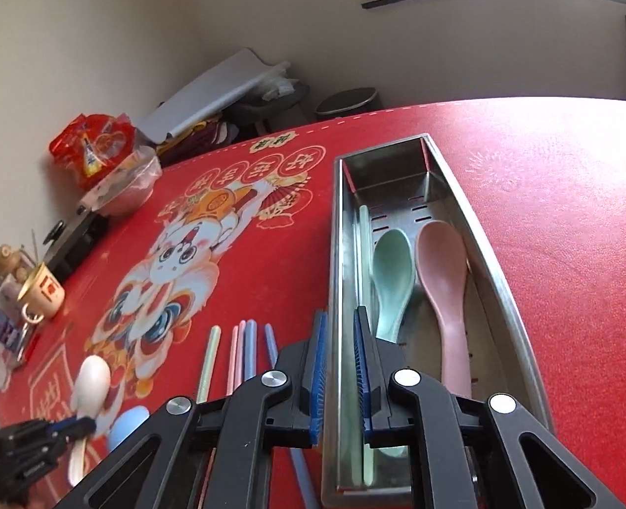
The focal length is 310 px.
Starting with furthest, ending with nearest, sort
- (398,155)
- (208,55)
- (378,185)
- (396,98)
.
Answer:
(208,55) → (396,98) → (378,185) → (398,155)

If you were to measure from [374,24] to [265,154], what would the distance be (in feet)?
2.676

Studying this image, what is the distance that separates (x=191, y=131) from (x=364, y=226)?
2.666ft

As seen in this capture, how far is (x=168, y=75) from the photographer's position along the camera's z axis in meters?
1.006

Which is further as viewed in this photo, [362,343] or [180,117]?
[180,117]

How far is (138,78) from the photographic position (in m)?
0.888

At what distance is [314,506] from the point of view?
120 millimetres

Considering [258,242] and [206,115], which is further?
[206,115]

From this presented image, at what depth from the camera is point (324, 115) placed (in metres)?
1.006

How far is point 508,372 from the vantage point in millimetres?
124

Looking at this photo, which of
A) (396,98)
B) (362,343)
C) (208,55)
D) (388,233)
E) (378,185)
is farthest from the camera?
(208,55)

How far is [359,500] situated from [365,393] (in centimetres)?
6.0

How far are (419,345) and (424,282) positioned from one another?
39 millimetres

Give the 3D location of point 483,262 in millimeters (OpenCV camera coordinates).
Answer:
(94, 5, 151)

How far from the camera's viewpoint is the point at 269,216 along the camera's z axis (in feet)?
1.130

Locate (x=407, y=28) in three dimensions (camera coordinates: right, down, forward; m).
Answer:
(0.319, -0.807, 0.836)

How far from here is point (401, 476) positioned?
11.9cm

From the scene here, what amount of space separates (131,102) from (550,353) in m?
1.273

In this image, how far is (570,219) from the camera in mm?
177

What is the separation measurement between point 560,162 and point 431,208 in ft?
0.501

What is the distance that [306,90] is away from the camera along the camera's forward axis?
103.8 cm

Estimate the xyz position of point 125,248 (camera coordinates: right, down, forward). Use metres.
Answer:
(-0.341, -0.009, 0.480)

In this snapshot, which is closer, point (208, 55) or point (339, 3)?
point (339, 3)
